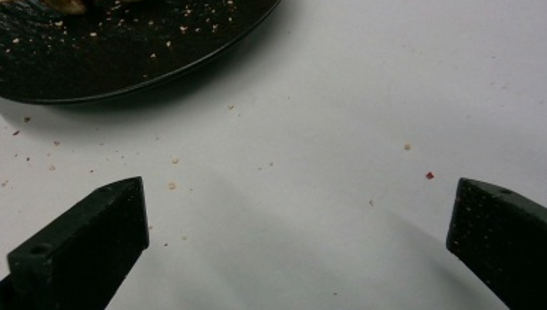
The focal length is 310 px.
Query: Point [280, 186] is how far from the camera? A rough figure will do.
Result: ~0.13 m.
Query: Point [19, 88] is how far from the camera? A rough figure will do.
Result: ~0.15 m.
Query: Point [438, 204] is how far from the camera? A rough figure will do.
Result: ~0.12 m.
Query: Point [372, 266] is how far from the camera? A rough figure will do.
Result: ~0.11 m.
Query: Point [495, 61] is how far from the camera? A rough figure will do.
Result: ~0.15 m.
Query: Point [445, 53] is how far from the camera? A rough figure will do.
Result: ~0.16 m.
